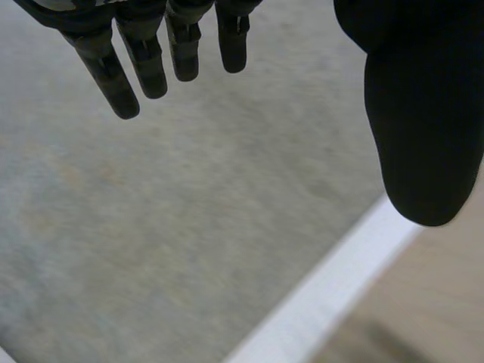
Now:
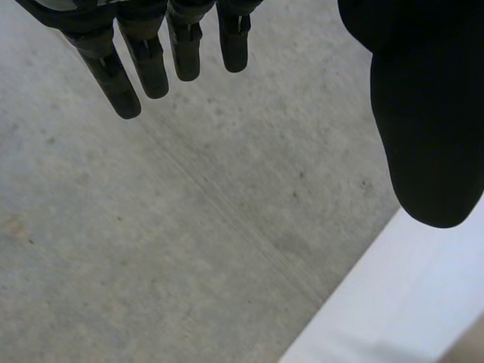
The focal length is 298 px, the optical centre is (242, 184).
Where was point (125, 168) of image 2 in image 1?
[188, 122]
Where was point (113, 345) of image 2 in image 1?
[188, 259]
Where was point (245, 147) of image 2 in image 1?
[289, 106]
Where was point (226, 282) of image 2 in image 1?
[271, 218]
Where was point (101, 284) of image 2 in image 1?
[176, 216]
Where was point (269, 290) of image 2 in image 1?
[304, 225]
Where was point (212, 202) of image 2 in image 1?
[260, 153]
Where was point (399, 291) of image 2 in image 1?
[408, 232]
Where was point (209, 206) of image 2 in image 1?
[258, 157]
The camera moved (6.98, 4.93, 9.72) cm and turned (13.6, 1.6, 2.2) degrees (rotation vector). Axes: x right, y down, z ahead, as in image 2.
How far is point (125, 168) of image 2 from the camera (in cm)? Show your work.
Same point in image 1: (188, 122)
Lens distortion: small
With the camera's turn undone = (188, 122) rotated by (-13.6, -1.6, -2.2) degrees = (180, 196)
Disparity in x = 180 - 125 = 55 px
Pixels from centre = 180 - 242 = -62 px
Depth = (focal length · move right - pixels from centre · move ahead) / disparity = (298 · 6.98 - (-62) · 9.72) / 55 = (2080.04 - (-602.64)) / 55 = 2682.68 / 55 = 48.8 cm
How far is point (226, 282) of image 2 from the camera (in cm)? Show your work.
Same point in image 1: (271, 218)
Lens distortion: small
With the camera's turn undone = (271, 218) rotated by (-13.6, -1.6, -2.2) degrees = (267, 292)
Disparity in x = 267 - 226 = 41 px
Pixels from centre = 267 - 242 = 25 px
Depth = (focal length · move right - pixels from centre · move ahead) / disparity = (298 · 6.98 - 25 · 9.72) / 41 = (2080.04 - 243) / 41 = 1837.04 / 41 = 44.8 cm
